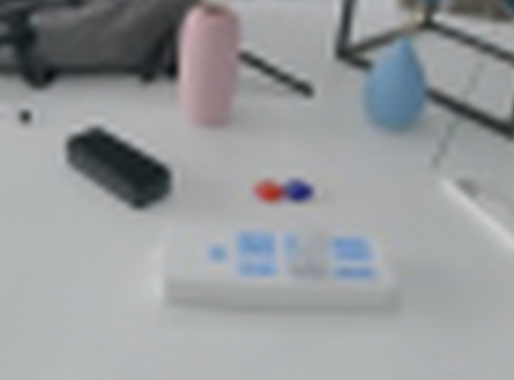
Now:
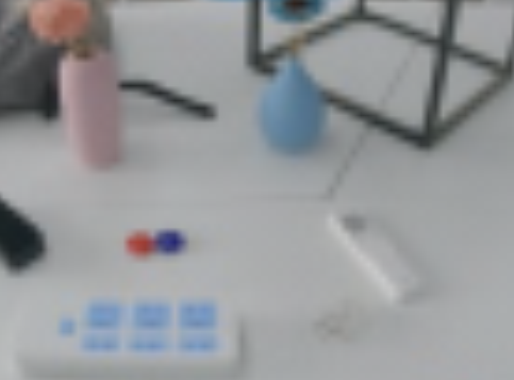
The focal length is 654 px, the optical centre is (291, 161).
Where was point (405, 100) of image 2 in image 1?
[489, 95]
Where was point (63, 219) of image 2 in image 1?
[182, 166]
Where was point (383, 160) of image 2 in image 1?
[476, 143]
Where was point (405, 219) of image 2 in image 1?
[509, 191]
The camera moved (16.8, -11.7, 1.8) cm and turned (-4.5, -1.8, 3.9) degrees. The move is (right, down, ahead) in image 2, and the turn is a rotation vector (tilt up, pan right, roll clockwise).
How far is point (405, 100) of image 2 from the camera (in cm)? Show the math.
Match in image 1: (489, 95)
Lens distortion: too large to triangulate
Estimated depth ≈ 102.6 cm
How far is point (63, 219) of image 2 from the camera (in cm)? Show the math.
Match in image 1: (182, 166)
Lens distortion: too large to triangulate
Estimated depth ≈ 75.9 cm
